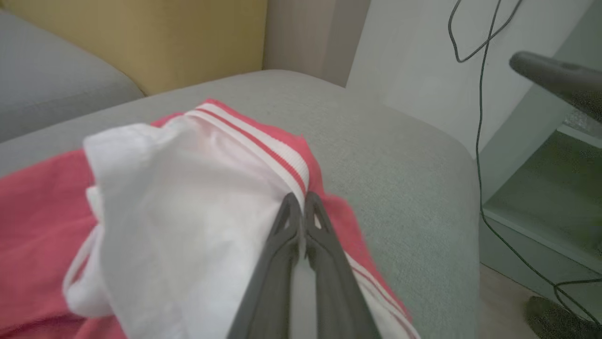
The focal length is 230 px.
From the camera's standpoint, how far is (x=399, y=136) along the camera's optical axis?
1.368 ft

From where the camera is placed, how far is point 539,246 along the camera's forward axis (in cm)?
60.9

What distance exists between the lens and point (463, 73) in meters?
0.696

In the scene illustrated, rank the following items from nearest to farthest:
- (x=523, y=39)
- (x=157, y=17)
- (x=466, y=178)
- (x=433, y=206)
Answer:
(x=433, y=206), (x=466, y=178), (x=157, y=17), (x=523, y=39)

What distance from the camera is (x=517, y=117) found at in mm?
683

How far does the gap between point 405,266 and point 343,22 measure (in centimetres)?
64.7

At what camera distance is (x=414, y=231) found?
0.249m

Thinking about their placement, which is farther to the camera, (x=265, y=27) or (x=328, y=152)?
(x=265, y=27)

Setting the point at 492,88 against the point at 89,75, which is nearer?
the point at 89,75

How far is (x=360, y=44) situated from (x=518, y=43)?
1.456ft

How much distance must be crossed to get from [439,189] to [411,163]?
5.8 centimetres

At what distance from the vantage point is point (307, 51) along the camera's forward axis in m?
0.615

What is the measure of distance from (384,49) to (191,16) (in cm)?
59.4

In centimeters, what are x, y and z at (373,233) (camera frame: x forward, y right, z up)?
(23.0, 7.3, -5.4)

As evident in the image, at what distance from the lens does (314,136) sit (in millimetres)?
342

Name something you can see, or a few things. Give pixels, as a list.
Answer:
- black cable (478, 142)
- garment (178, 212)

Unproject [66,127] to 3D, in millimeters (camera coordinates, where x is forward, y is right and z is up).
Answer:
(266, -285, 64)

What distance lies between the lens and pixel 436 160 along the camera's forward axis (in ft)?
1.234
